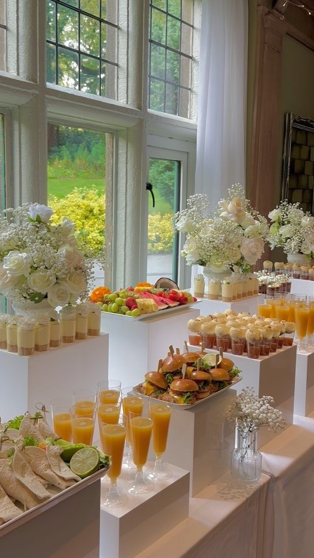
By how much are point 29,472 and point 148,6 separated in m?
3.32

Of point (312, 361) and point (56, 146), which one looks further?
point (56, 146)

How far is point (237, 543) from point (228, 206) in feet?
6.32

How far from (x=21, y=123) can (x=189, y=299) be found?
4.25ft

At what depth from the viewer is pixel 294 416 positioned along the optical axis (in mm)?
2180

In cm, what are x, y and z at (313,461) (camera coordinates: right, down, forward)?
(54, 63, 196)

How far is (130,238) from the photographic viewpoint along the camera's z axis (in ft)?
12.5

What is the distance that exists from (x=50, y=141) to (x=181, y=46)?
1525 mm

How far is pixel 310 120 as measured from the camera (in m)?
5.67

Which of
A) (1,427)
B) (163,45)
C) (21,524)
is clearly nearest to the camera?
(21,524)

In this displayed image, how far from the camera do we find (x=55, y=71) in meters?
3.22

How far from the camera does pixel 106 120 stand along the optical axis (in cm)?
348

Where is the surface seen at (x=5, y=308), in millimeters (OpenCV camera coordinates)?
(-834, 161, 3089)

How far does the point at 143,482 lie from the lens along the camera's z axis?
1385 millimetres

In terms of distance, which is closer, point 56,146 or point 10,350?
point 10,350

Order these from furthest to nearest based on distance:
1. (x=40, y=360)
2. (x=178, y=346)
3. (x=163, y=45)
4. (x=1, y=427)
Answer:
(x=163, y=45) → (x=178, y=346) → (x=40, y=360) → (x=1, y=427)

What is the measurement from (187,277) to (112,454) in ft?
10.7

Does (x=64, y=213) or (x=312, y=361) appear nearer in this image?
(x=312, y=361)

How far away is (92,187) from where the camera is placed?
12.0 feet

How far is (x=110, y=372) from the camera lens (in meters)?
2.55

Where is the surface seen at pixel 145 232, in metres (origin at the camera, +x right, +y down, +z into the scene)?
(-0.08, -0.32, 3.86)

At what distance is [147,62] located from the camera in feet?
12.1

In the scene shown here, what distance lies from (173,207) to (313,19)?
109 inches
